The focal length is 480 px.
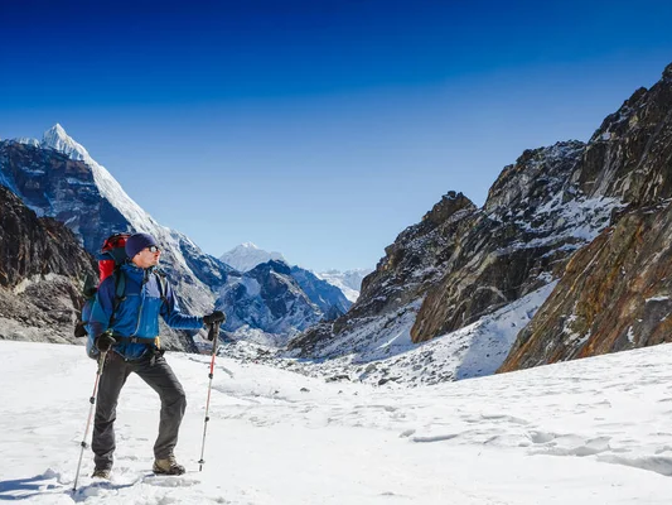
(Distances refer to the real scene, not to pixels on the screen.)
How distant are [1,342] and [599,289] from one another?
2934 cm

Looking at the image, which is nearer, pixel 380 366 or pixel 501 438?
pixel 501 438

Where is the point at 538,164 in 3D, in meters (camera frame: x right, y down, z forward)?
(31.00, -13.37, 73.07)

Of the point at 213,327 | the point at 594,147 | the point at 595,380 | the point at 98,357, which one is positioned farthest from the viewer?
the point at 594,147

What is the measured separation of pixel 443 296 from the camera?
6310 cm

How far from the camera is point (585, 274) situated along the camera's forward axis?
29.1m

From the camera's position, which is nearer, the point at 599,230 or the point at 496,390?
the point at 496,390

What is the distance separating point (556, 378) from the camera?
1165 cm

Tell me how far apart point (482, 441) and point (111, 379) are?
15.2 feet

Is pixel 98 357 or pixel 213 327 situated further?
pixel 213 327

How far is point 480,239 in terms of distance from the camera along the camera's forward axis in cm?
6824

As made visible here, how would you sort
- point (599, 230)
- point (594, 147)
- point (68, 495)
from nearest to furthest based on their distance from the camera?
point (68, 495) < point (599, 230) < point (594, 147)

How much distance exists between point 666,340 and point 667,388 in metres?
11.8

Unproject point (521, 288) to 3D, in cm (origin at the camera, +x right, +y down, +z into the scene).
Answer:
(2033, 394, 5252)

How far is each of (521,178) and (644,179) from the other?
101 feet

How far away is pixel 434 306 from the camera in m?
64.1

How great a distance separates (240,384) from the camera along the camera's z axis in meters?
16.8

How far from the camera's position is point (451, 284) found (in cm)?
6329

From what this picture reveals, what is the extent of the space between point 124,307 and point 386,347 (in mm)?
63224

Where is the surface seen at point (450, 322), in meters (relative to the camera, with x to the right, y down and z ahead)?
(13.78, 8.39, 57.67)

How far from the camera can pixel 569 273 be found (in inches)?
1280

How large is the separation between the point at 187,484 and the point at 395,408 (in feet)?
19.2

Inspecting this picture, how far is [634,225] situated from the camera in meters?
27.4
